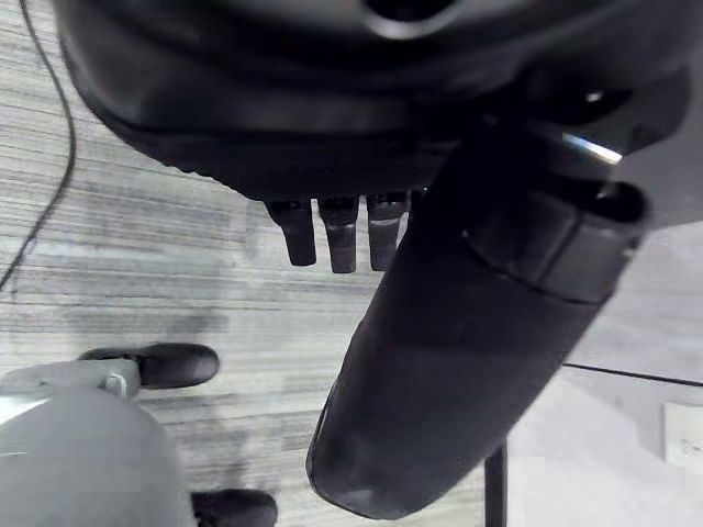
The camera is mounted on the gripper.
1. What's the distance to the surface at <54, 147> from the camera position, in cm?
Roughly 46.4 cm.
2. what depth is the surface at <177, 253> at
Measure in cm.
About 51.8 cm.
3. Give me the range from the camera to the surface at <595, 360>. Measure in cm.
55.8 cm from the camera.
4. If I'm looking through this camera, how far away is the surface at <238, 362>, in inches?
Roughly 22.0 in from the viewpoint.
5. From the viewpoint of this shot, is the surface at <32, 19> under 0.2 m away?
no
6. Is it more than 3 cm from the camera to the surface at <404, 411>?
yes
